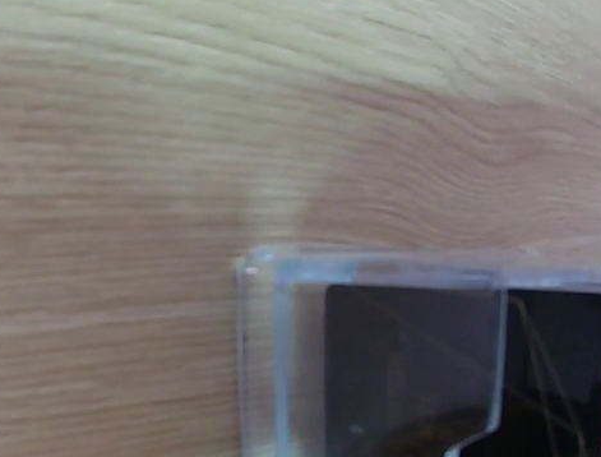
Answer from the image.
[request] From the camera, how far is pixel 193,291 in cm?
[reply] 9 centimetres
[request] From the camera, how far is pixel 479,127 in cm?
[reply] 14 centimetres
[request] From the camera, how far is pixel 200,345 in cm?
[reply] 9 centimetres
[request] From the camera, how far is pixel 560,337 in cm?
[reply] 8 centimetres
